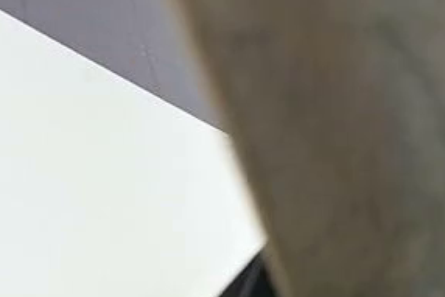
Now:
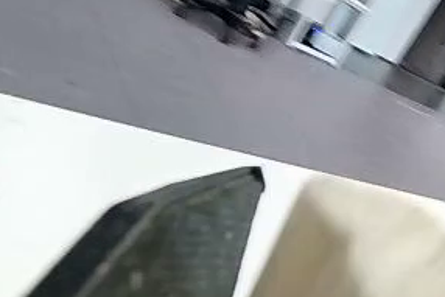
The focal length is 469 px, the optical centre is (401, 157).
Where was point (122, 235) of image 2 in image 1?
on the gripper
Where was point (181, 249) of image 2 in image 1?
on the gripper
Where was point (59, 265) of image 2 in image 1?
on the gripper
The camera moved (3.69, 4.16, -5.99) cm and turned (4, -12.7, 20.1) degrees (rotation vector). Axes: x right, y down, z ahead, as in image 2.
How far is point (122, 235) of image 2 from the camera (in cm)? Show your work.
Match in image 1: it moves with the camera, so can't triangulate
Estimated depth ≈ 5.8 cm
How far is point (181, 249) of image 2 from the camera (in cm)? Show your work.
Match in image 1: it moves with the camera, so can't triangulate
Estimated depth ≈ 6.6 cm
